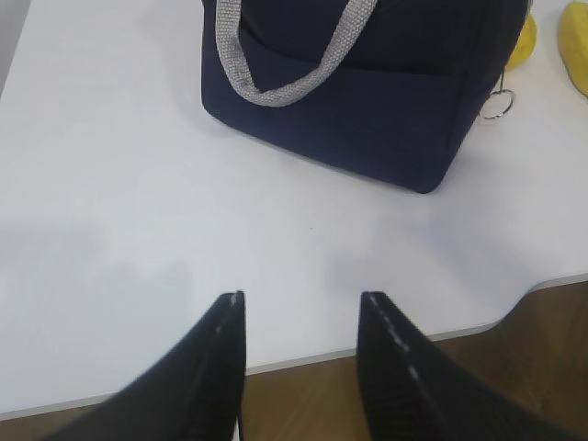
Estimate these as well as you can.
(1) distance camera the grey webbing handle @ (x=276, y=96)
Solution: About 11.1 inches.
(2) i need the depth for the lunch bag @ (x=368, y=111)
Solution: About 12.1 inches.
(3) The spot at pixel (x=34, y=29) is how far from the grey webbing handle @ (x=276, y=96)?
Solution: About 12.1 inches.
